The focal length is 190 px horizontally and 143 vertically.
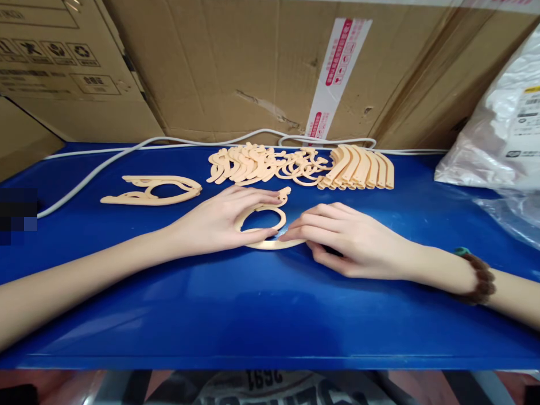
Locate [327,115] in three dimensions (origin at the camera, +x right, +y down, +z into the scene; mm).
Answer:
(105, -210, 335)

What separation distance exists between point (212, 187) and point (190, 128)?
0.627ft

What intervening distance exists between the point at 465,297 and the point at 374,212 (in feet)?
0.449

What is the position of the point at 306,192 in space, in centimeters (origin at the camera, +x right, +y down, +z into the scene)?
(5.6, -2.1, 28.9)

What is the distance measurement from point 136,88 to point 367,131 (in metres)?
0.408

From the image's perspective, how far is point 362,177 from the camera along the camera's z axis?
0.938 ft

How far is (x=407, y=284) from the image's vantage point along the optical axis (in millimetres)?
197

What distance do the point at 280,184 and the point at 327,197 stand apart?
79 millimetres

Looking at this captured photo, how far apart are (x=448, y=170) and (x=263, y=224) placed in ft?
1.172

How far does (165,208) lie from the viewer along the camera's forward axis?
258 mm

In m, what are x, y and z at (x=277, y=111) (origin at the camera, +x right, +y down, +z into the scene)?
(0.014, -0.215, 0.329)

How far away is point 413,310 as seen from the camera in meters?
0.180

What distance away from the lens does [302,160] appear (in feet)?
1.078

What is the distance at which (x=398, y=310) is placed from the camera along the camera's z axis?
18.1 cm

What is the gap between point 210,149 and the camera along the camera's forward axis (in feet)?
1.182

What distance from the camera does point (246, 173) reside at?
0.298m

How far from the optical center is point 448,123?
0.337 m
